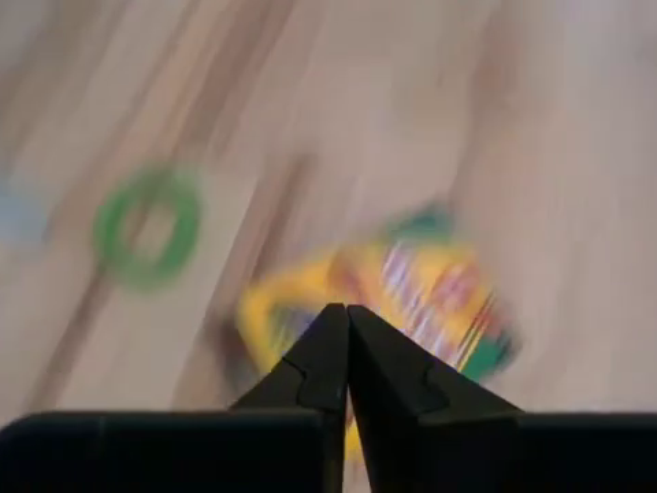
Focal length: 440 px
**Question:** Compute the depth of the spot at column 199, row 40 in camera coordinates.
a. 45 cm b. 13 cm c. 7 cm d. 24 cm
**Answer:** d

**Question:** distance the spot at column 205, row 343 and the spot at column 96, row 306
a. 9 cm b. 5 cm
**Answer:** b

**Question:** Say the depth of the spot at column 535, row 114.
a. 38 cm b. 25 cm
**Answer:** b

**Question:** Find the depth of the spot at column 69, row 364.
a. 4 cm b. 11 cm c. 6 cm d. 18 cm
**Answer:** d

